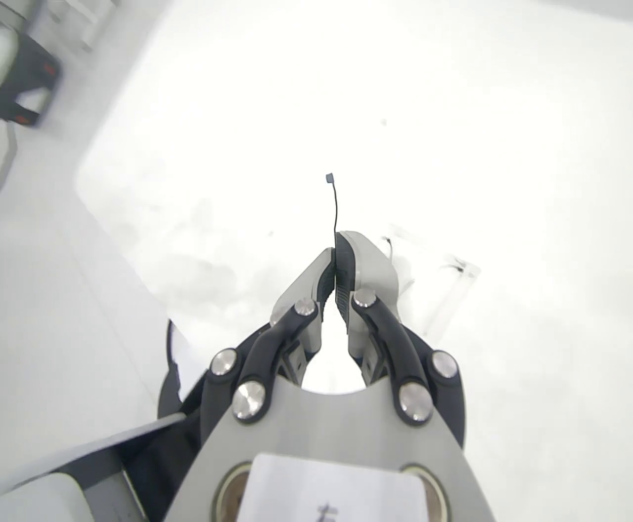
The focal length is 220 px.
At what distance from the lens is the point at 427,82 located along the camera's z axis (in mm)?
259

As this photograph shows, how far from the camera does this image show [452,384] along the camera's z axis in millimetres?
65

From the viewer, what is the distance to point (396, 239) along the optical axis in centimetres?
25.4

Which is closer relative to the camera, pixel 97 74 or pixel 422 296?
pixel 422 296

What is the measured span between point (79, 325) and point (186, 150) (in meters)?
1.92

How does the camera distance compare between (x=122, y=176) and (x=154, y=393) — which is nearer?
(x=122, y=176)

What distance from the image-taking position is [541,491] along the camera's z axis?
0.637 ft

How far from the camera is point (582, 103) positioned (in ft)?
0.69

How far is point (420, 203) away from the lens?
250mm

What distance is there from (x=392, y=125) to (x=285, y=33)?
23.0 cm

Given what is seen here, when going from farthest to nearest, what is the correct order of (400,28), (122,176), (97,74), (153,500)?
(97,74)
(153,500)
(122,176)
(400,28)

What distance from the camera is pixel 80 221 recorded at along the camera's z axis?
60.79 inches

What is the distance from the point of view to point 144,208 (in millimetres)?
392

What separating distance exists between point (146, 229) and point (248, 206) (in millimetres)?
216

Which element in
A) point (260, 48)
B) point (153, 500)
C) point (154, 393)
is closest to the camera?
point (260, 48)

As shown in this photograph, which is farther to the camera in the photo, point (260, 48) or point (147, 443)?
point (147, 443)

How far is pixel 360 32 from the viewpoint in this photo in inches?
11.47

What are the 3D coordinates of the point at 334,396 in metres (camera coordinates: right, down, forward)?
(0.000, 0.042, 0.060)

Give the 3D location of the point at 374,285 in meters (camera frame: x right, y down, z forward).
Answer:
(0.016, 0.017, 0.089)

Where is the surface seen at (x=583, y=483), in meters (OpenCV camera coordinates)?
(0.215, 0.208, 0.186)

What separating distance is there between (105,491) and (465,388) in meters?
0.73

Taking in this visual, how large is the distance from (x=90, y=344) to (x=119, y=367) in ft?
1.02

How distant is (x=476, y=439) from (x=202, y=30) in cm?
69.0
